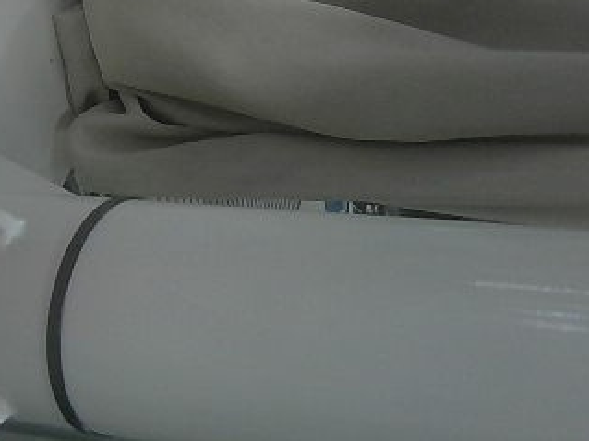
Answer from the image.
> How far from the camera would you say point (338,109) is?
63.1 cm
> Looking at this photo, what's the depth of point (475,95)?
60.9 cm
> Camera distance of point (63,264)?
32.9 cm
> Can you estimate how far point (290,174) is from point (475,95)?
14.9 cm
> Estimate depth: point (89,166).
69.9 cm
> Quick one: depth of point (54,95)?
71.0 cm
